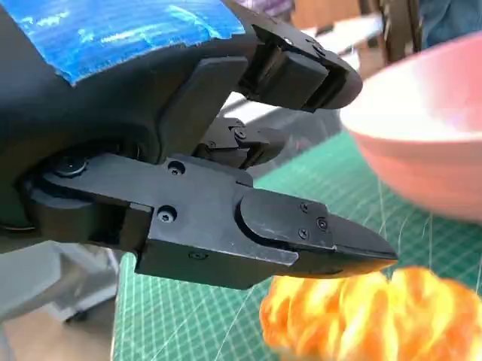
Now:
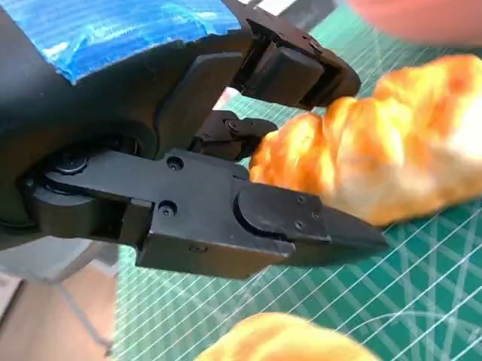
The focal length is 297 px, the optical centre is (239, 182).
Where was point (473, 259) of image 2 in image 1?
out of view
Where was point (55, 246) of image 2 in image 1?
[12, 280]
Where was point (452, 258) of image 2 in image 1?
out of view
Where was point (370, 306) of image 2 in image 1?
out of view
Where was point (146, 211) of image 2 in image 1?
on the gripper
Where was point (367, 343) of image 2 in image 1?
out of view
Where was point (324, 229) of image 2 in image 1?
on the gripper
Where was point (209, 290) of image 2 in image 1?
out of view
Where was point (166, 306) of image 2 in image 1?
out of view
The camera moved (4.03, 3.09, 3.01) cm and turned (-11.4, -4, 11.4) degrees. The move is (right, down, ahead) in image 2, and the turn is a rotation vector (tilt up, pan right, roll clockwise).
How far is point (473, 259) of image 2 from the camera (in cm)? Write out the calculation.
Same point in image 1: out of view, so can't triangulate
Depth ≈ 9.9 cm
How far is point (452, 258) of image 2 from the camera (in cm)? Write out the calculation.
Same point in image 1: out of view, so can't triangulate
Depth ≈ 10.2 cm
